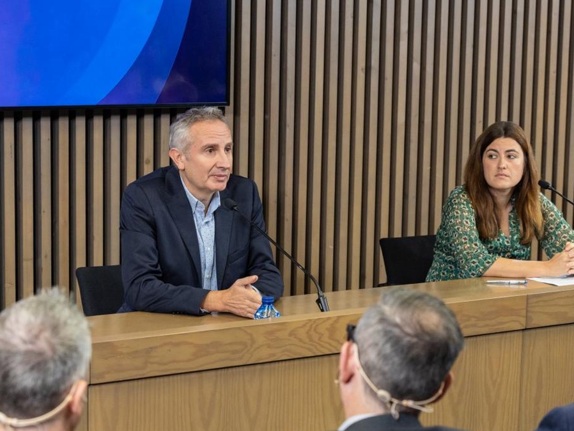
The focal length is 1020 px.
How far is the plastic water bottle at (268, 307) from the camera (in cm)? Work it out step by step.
Edges: (254, 315), (280, 315)
Physical size ≈ 7.9 cm
Size in the image = 280 − 254 = 26 px
Distance from the camera = focal length × physical size / size in the image = 1020 × 7.9 / 26 = 309.9 cm
